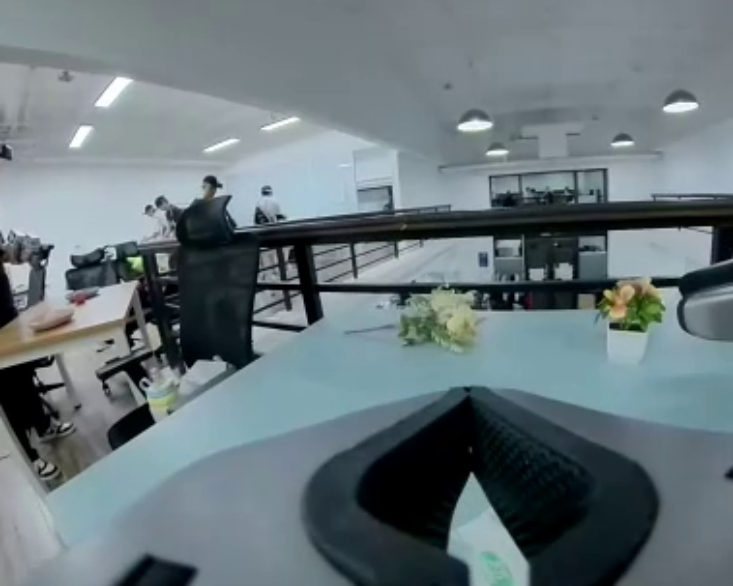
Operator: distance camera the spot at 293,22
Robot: 221.1 cm
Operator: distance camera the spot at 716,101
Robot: 172.5 cm
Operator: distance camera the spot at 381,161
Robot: 530.5 cm
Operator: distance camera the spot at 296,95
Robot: 273.4 cm
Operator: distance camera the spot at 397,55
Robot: 346.8 cm
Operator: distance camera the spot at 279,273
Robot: 312.4 cm
